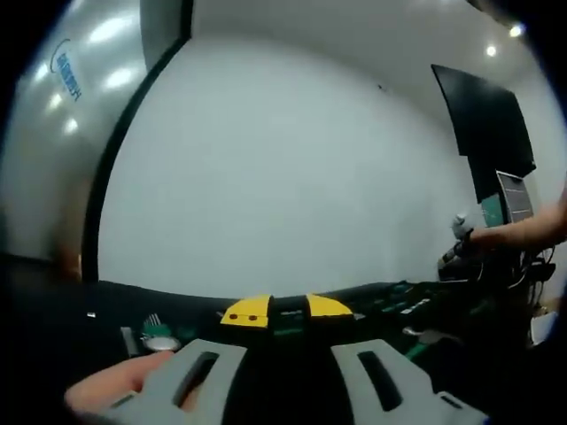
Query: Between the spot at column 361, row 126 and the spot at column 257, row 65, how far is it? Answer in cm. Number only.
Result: 71.8
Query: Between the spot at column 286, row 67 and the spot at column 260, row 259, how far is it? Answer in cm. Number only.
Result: 109.7
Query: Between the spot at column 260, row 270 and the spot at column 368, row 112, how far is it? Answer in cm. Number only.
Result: 115.7
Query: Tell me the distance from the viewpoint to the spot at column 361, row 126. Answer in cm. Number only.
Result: 97.3
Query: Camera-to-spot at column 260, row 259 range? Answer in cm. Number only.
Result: 63.0
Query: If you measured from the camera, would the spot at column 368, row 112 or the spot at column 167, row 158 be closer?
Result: spot at column 167, row 158
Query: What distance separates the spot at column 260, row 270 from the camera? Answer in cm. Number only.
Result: 62.3
